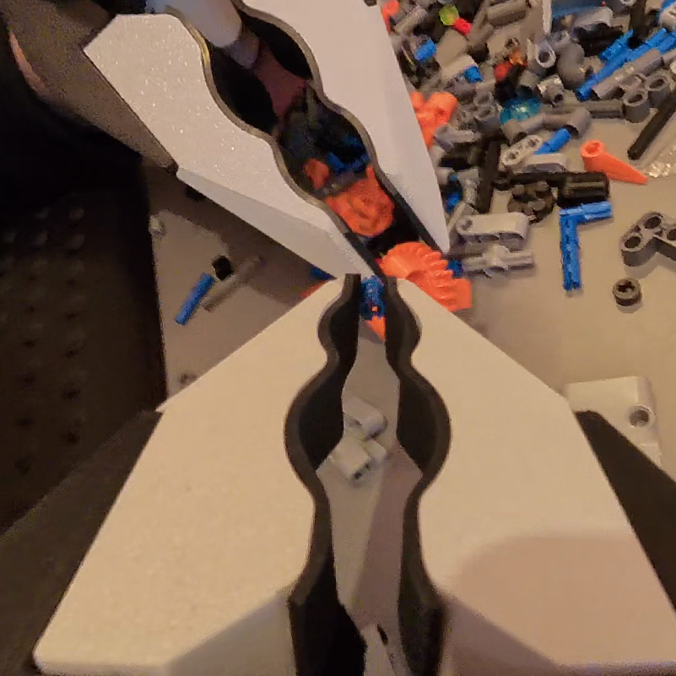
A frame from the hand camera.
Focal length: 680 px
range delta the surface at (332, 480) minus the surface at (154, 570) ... 13.9 centimeters.
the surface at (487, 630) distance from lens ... 6.6 centimeters.
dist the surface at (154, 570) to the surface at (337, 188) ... 22.1 centimeters.
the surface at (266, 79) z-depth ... 24.2 centimeters.
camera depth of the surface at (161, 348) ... 28.7 centimeters.
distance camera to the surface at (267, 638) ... 6.8 centimeters.
